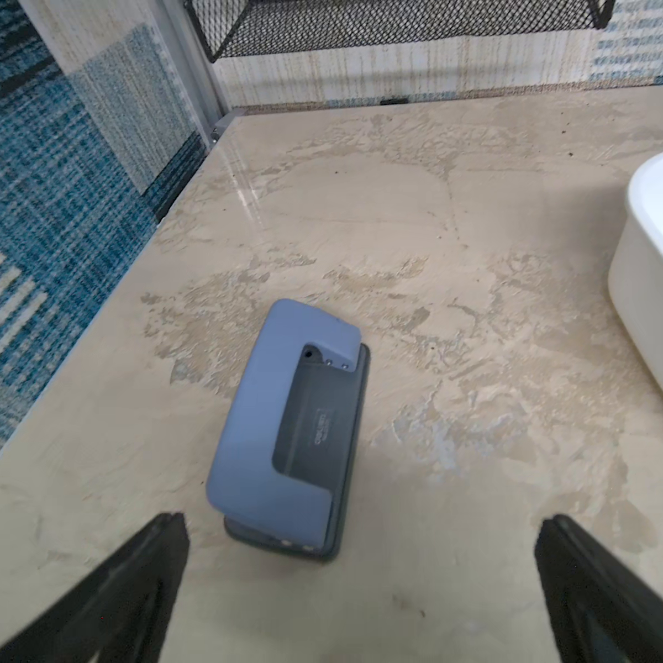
The side of the gripper that the blue-grey hole punch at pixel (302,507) is on is the left.
The depth of the blue-grey hole punch is 15 cm.
